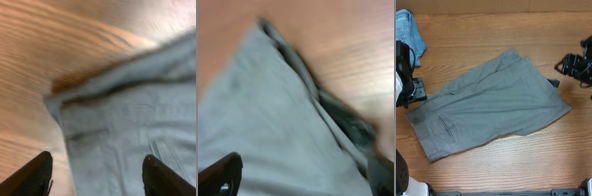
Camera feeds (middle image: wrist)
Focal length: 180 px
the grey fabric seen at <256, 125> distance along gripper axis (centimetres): 19.4
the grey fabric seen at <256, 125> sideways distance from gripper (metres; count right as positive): -0.086
